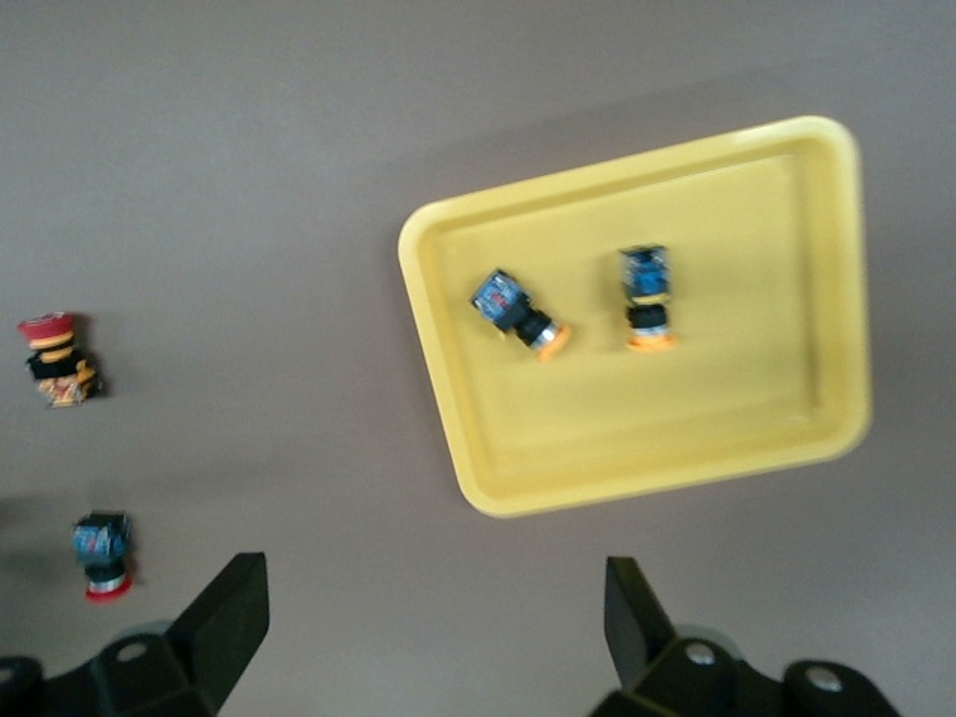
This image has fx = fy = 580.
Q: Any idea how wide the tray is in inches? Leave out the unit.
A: 13.2
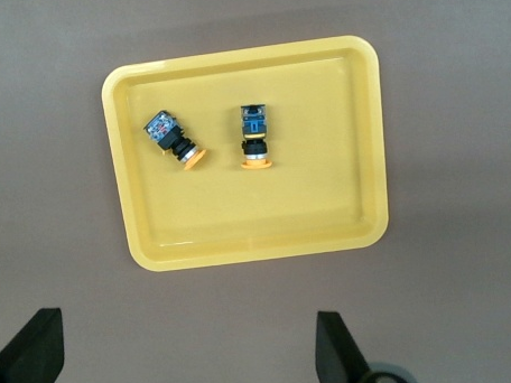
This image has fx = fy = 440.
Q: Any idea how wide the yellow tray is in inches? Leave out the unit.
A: 13.1
